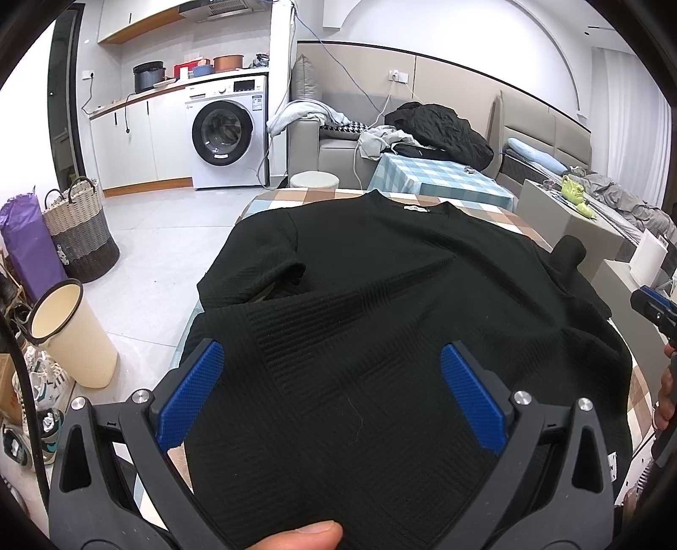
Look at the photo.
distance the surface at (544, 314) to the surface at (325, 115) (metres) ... 1.95
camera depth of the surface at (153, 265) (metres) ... 1.30
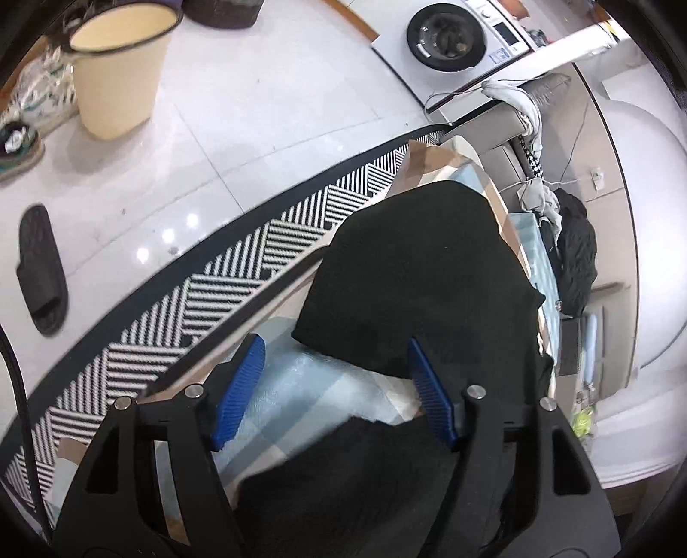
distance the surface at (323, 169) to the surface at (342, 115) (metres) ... 0.38
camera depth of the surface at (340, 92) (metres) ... 1.14
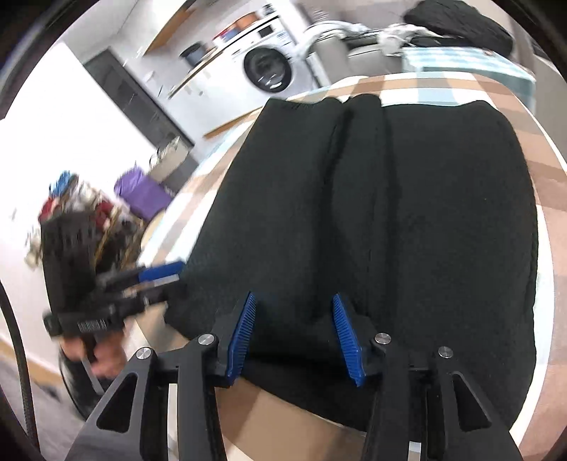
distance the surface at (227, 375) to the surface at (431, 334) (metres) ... 0.11
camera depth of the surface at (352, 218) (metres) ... 0.16
